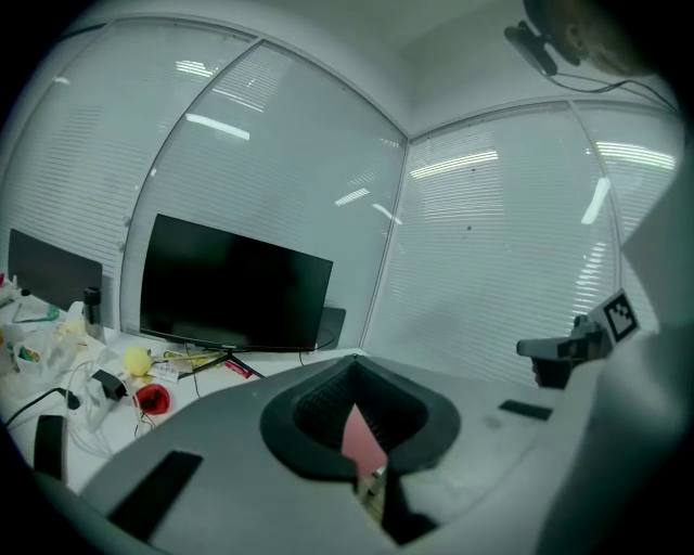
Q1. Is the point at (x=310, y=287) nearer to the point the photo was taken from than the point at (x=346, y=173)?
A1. Yes

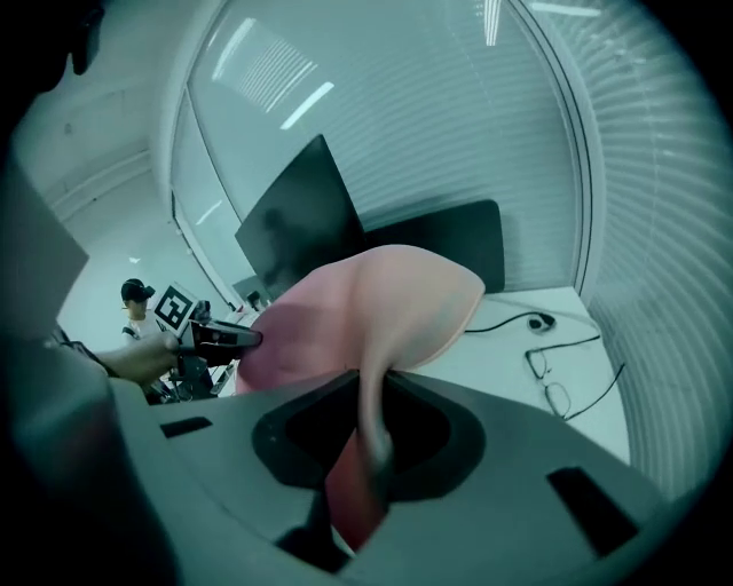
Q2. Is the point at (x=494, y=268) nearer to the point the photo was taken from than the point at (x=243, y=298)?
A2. Yes

